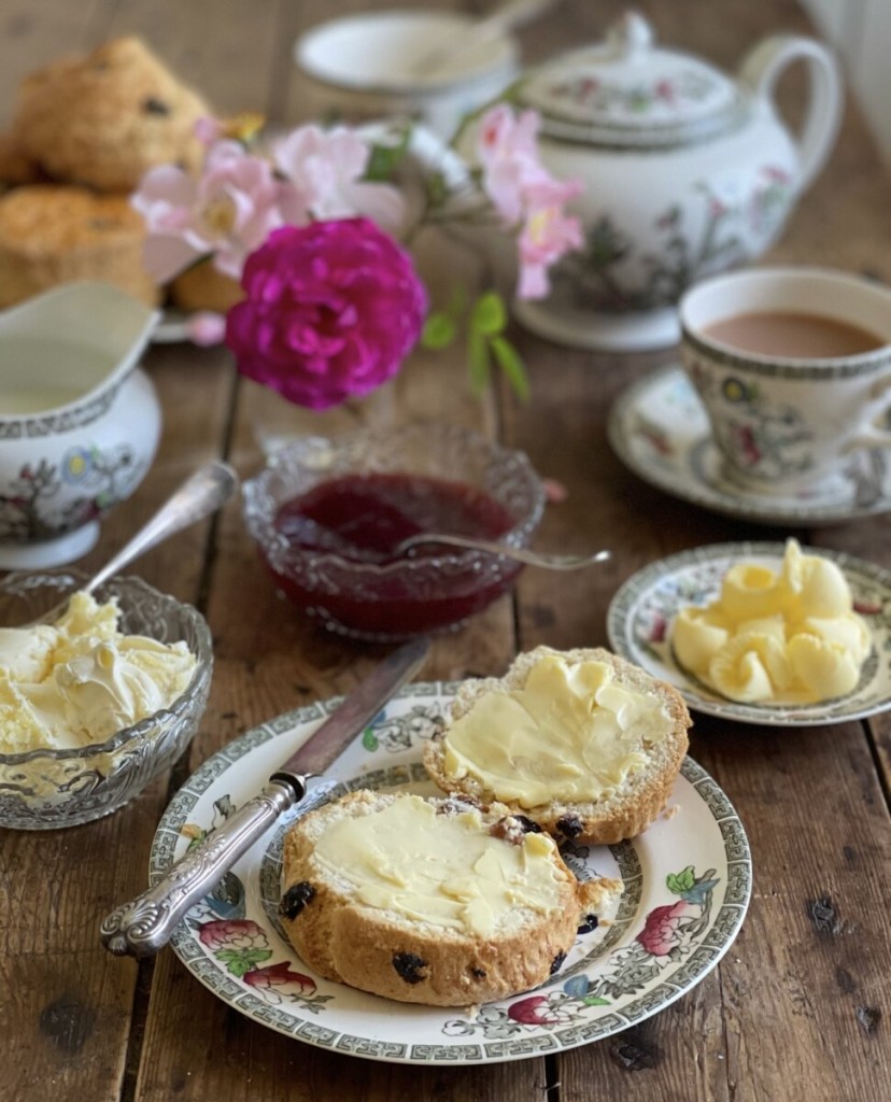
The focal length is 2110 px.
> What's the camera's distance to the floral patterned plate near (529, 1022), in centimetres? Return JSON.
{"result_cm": 58.5}
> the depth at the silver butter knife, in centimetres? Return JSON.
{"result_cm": 63.6}
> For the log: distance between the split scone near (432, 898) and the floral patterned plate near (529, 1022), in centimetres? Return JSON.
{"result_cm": 4.5}
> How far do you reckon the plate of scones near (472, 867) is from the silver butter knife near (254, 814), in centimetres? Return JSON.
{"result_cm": 7.2}
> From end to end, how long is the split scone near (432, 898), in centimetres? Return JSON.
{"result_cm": 9.4}
